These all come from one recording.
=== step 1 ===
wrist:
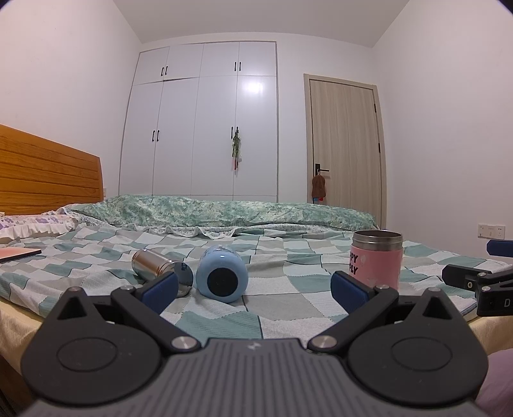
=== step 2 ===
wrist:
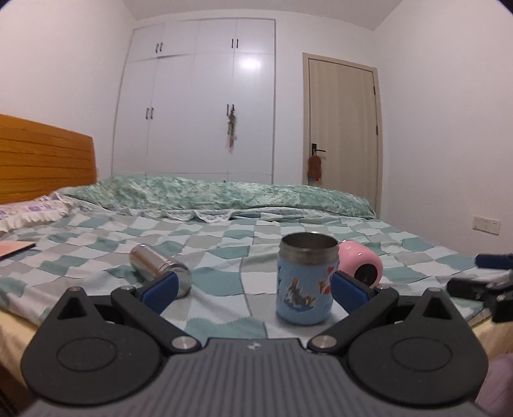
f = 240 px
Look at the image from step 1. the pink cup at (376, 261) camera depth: 30 centimeters
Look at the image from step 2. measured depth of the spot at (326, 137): 233 centimeters
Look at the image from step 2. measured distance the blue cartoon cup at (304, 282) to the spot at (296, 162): 218 centimeters
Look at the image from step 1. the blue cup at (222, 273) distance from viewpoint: 35 centimeters
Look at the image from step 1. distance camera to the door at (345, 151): 240 centimeters
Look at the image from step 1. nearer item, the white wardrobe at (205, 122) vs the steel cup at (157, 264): the steel cup
